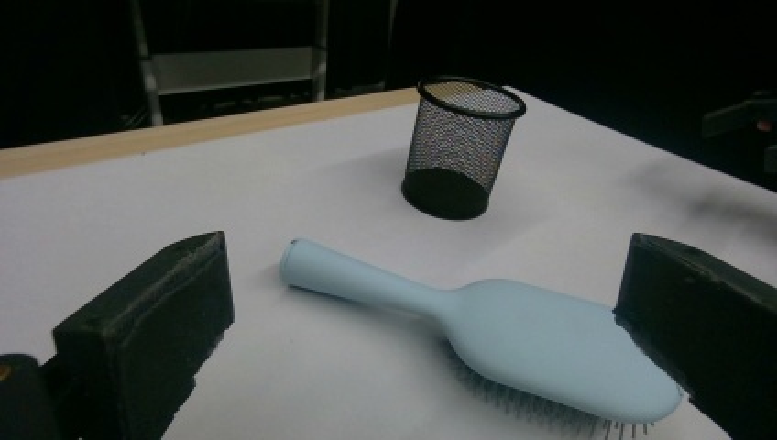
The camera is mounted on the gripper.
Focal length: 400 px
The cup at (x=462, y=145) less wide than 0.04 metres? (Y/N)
N

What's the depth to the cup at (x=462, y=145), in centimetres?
~30.7 centimetres

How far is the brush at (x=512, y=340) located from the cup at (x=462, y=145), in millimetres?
~159 millimetres

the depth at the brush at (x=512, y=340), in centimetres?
~20.0 centimetres

